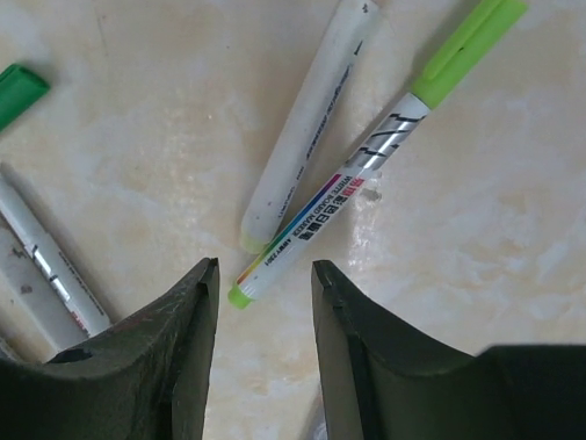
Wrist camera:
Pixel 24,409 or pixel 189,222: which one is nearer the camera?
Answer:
pixel 24,409
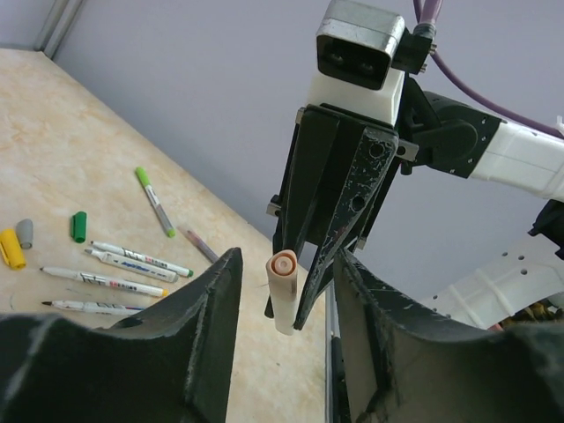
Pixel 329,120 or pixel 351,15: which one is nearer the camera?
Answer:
pixel 351,15
